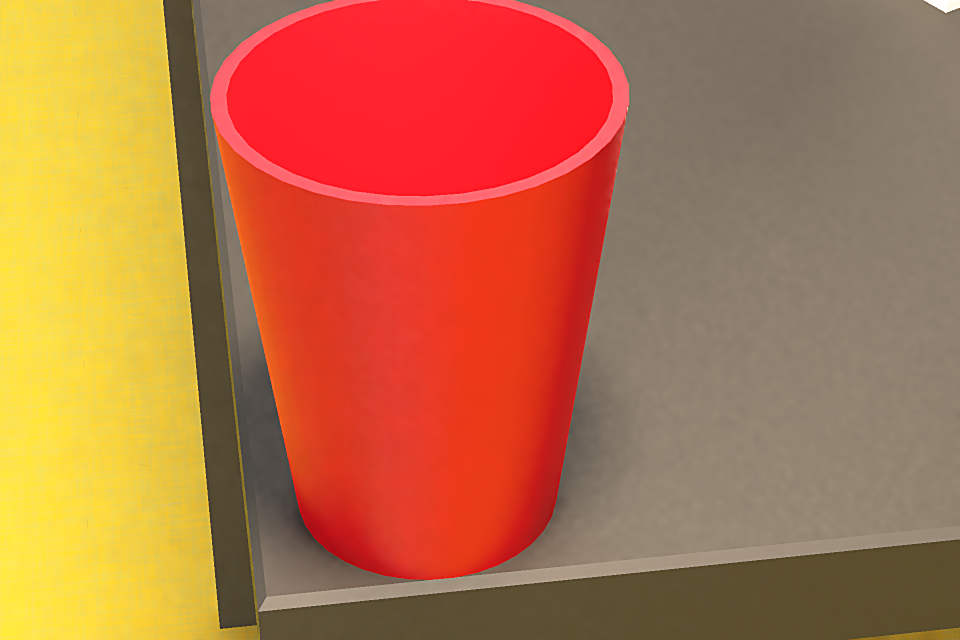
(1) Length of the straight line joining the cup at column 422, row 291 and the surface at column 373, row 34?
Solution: Approximately 73 millimeters.
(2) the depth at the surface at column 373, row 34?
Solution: Maybe 477 millimeters.
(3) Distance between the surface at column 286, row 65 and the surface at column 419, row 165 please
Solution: About 40 millimeters apart.
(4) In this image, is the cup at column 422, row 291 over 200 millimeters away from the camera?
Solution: Yes.
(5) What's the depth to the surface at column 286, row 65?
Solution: The depth is 468 millimeters.
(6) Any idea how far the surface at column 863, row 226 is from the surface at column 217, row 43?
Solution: The distance is about 193 millimeters.
